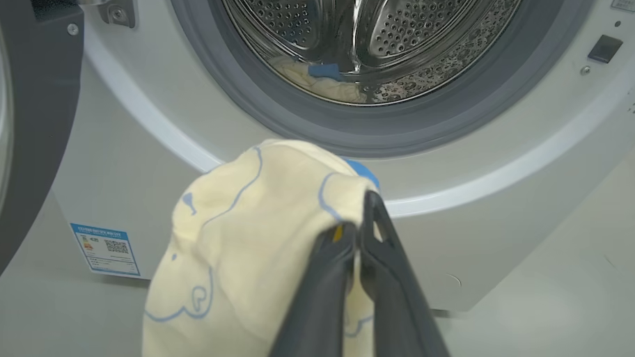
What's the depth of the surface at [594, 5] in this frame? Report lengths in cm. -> 24.4
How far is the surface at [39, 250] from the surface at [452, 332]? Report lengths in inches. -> 26.5
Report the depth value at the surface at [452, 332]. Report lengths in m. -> 0.562
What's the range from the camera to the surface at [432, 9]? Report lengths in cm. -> 31.7
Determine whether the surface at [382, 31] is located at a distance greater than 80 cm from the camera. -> Nope.
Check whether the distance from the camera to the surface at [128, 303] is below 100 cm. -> Yep.
